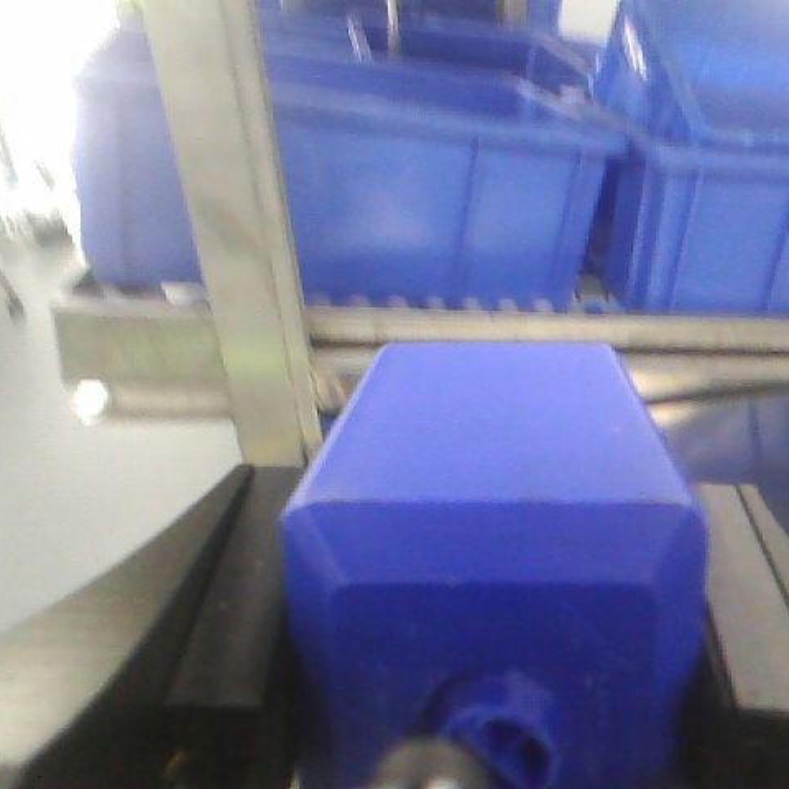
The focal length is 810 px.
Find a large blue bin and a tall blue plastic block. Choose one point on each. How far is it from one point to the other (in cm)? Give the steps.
Large blue bin: pixel (442, 188), depth: about 70.6 cm
Tall blue plastic block: pixel (497, 535), depth: about 7.5 cm
Difference in the image plane: about 16.8 cm
Depth difference = 70.6 - 7.5 = 63.1 cm
Straight-line distance = sqrt(difference in the image plane^2 + depth difference^2) = sqrt(16.8^2 + 63.1^2) = 65.3 cm
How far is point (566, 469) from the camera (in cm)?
8.3
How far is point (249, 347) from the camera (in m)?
0.60
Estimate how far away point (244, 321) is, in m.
0.59
